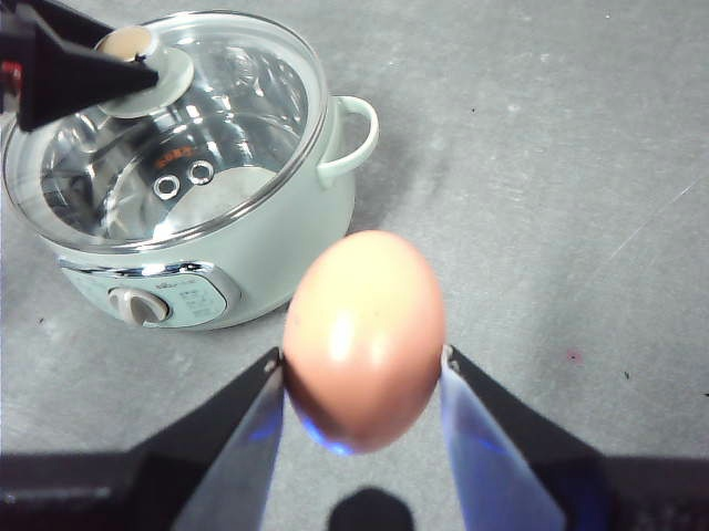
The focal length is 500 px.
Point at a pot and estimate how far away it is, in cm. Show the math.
Pixel: (278, 249)
Opposite edges: (92, 303), (274, 21)
Size in the image = √((274 − 92)² + (303 − 21)²) = 336 px
Real size ≈ 25.7 cm
Distance = focal length × real size / size in the image = 500 × 25.7 / 336 = 38.2 cm
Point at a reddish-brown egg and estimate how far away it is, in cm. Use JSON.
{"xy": [365, 333], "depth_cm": 11.3}
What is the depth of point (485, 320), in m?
0.40
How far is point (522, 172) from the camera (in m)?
0.47
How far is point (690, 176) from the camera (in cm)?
44.0
